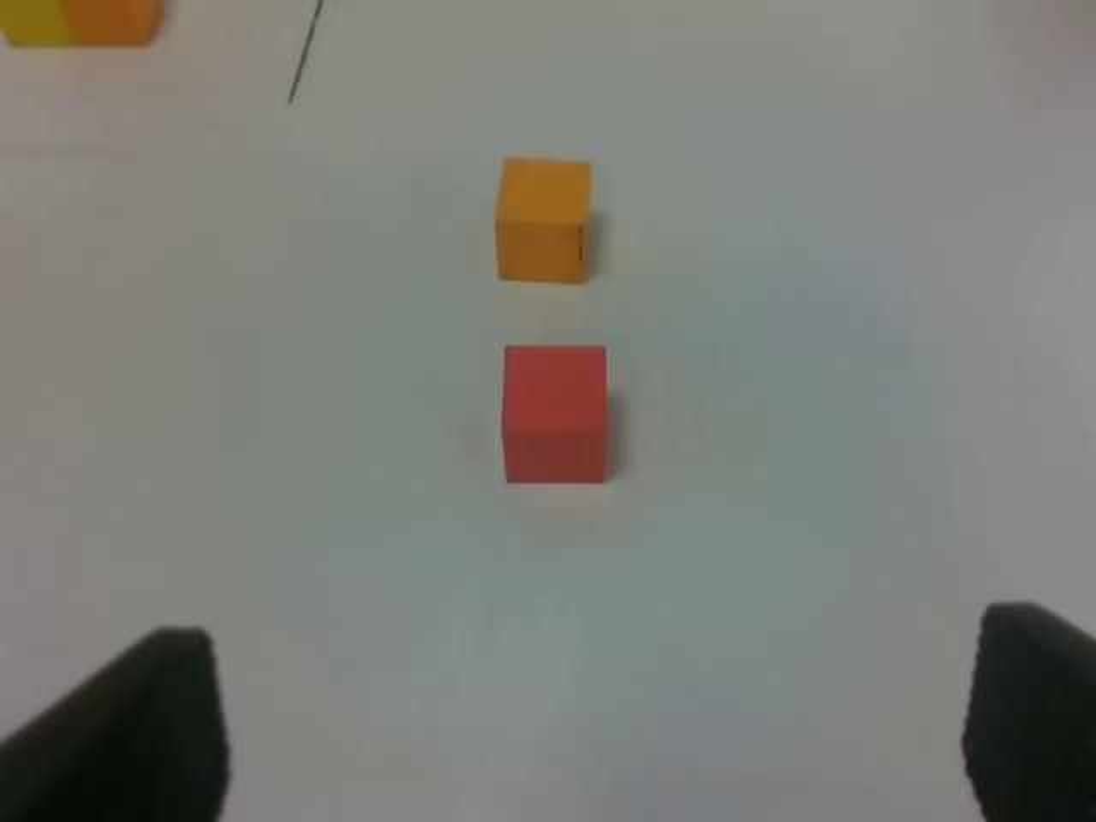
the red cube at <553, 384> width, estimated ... 4 centimetres
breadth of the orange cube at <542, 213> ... 4 centimetres
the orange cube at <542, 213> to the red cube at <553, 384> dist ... 10 centimetres
